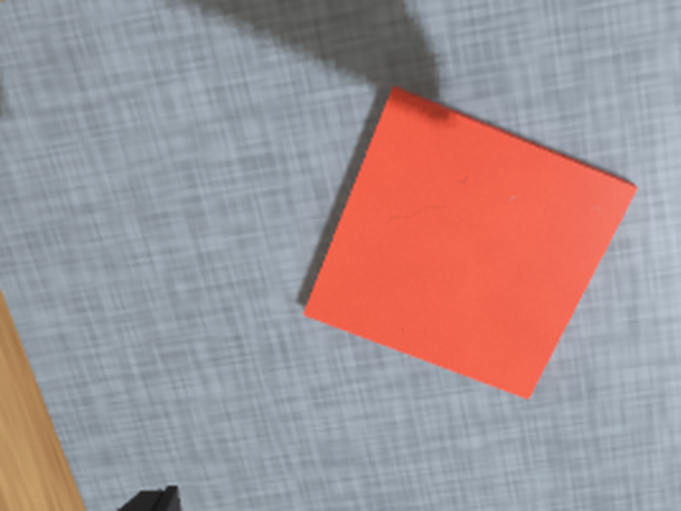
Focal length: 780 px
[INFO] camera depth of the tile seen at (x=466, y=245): 0.171 meters
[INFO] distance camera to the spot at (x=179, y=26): 0.165 meters
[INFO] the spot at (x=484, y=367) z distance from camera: 0.182 meters
